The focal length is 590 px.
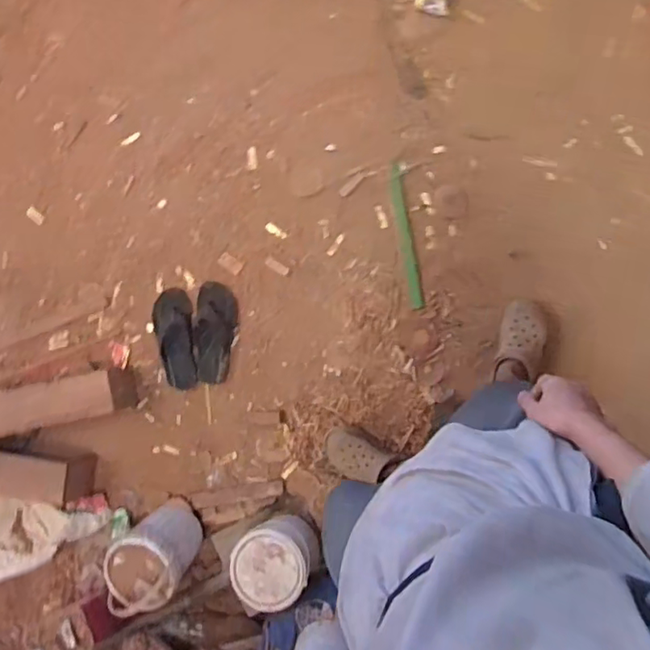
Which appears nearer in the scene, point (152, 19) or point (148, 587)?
point (148, 587)

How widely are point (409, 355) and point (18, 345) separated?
3.719 ft

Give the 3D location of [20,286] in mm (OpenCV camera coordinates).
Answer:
(-895, -113, 1735)

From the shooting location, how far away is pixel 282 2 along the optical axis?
1.631 m

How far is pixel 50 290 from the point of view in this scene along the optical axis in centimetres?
173.4

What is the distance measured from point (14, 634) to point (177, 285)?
1.088 metres

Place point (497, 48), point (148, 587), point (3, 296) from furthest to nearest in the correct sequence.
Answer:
point (3, 296) → point (497, 48) → point (148, 587)

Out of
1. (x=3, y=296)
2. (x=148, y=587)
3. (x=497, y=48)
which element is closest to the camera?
(x=148, y=587)

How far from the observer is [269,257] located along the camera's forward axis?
161.6cm

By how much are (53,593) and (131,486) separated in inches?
14.70

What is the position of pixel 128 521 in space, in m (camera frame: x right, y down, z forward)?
(-0.554, 0.554, 1.664)

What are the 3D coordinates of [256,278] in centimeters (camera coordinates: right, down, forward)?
(-18.7, -12.7, 162.2)

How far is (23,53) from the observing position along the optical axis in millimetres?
1769

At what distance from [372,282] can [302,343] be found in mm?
252

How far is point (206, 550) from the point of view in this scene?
161.7cm

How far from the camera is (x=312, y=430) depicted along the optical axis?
1.594m

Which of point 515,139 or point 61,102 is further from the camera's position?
point 61,102

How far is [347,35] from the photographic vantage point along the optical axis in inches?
63.46

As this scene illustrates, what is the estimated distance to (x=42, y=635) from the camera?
1.410 meters

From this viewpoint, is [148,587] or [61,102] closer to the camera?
[148,587]

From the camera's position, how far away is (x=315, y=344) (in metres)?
1.600

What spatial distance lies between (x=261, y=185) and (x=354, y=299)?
406 mm

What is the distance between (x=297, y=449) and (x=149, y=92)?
3.631 feet
